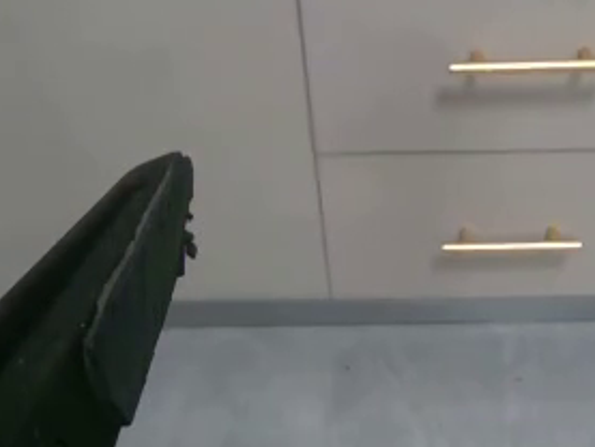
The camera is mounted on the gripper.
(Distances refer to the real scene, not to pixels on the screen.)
The segment joining point (207, 188) and point (593, 153) has a length of 40.4 cm.
The depth at point (318, 426) is 86.5 cm.
The range from the camera to point (48, 203) is 81.4 cm.
In this image, the depth of point (413, 192) is roughly 74.6 cm.
The z-distance from the camera to point (566, 188) is 71.9 cm.
